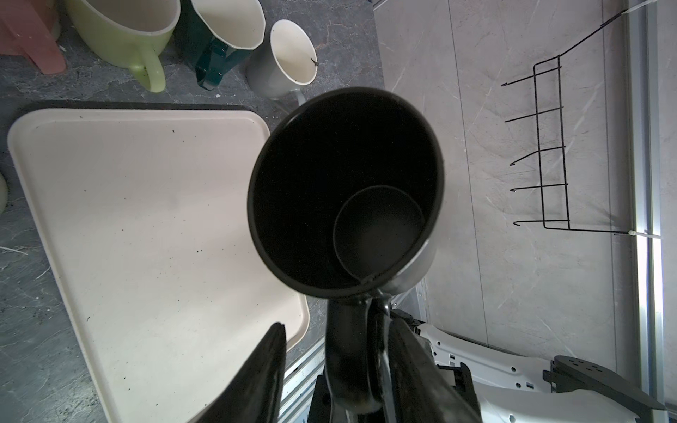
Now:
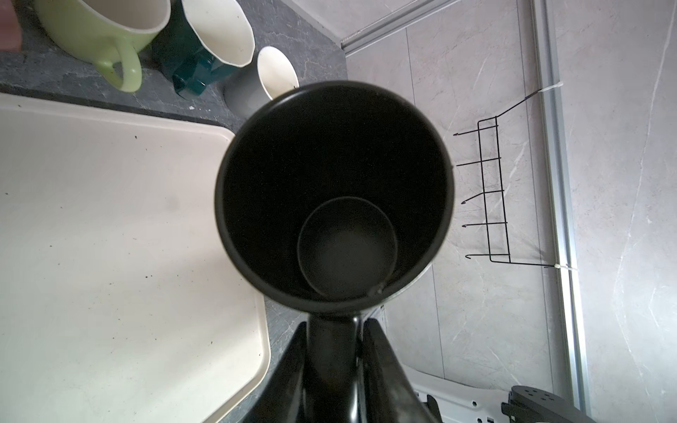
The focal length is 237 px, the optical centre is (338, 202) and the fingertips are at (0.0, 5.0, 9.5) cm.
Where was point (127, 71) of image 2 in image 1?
[152, 73]
